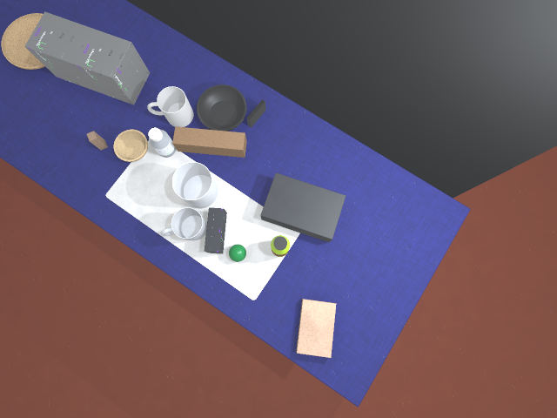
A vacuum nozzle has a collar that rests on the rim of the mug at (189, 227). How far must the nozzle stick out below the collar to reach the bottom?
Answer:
7.1 cm.
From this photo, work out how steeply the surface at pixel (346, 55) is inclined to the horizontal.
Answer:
90 deg.
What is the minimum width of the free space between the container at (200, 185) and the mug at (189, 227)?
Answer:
1.3 cm.
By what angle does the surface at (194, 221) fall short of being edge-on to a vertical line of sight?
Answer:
90 deg.
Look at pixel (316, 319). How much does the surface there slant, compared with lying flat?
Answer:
0 deg.
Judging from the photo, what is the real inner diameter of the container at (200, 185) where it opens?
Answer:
8.9 cm.
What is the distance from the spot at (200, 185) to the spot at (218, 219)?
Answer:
12.1 cm.
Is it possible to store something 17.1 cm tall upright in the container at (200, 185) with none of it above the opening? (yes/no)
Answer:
No.
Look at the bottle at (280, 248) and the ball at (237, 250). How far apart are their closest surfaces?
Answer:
6.1 cm.
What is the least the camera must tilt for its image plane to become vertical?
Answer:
78 deg.
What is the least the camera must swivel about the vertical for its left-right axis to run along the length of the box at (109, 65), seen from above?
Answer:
21 deg.
